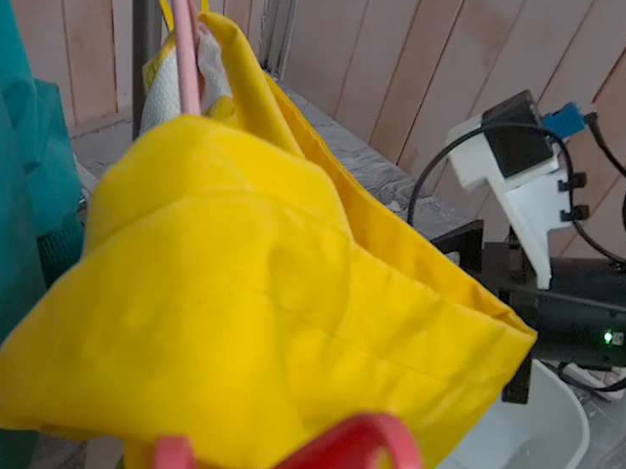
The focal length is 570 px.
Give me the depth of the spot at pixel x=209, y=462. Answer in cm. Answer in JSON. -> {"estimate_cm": 8.0}
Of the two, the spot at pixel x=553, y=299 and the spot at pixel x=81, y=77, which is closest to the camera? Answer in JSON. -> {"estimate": "spot at pixel x=553, y=299"}
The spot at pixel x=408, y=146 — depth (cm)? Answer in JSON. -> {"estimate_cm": 87.1}
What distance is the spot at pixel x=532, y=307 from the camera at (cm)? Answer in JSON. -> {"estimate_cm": 31.7}
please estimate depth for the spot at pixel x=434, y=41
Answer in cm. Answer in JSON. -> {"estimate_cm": 79.2}
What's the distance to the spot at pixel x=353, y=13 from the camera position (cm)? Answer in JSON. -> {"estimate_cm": 85.2}
